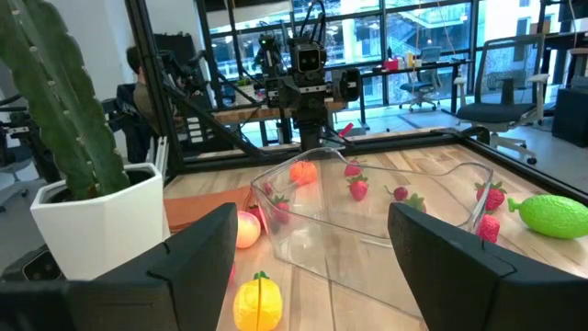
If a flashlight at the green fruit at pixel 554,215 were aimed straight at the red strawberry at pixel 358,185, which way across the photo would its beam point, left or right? Left.
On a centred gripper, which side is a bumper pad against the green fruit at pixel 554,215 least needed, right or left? Left.
